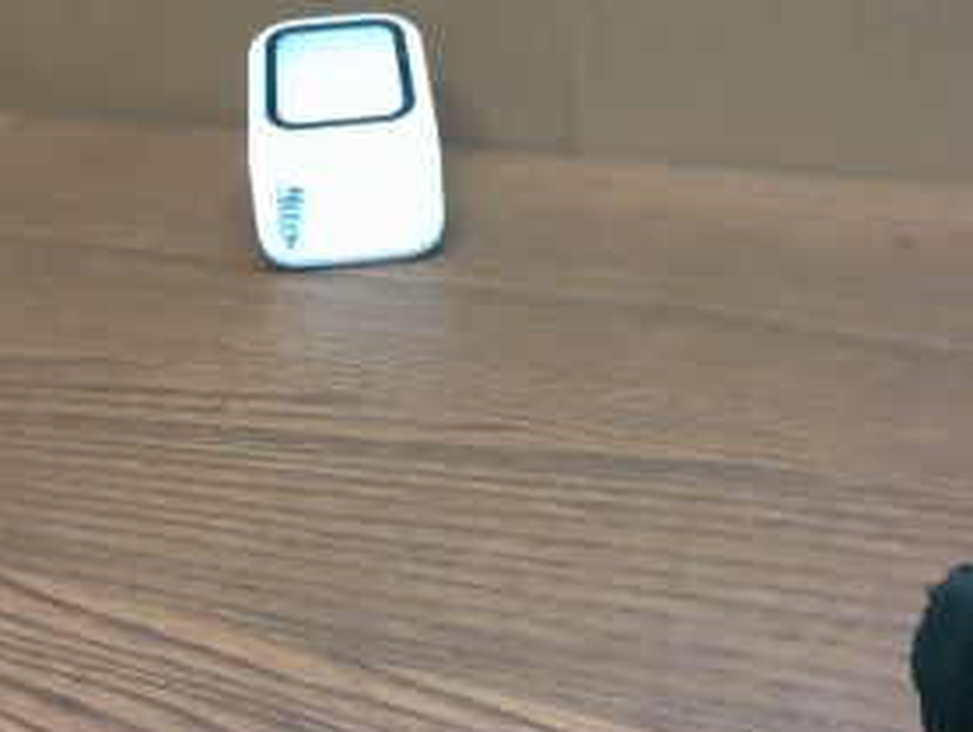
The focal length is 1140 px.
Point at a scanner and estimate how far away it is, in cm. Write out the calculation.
Pixel: (344, 141)
Edges: (245, 150), (440, 131)
Size in pixels = √((440 - 245)² + (150 - 131)²) = 196 px
Real size ≈ 9.1 cm
Depth = focal length × real size / size in pixels = 1140 × 9.1 / 196 = 52.9 cm
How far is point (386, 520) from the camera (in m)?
0.380
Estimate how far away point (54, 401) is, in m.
0.459
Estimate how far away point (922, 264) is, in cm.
50.6
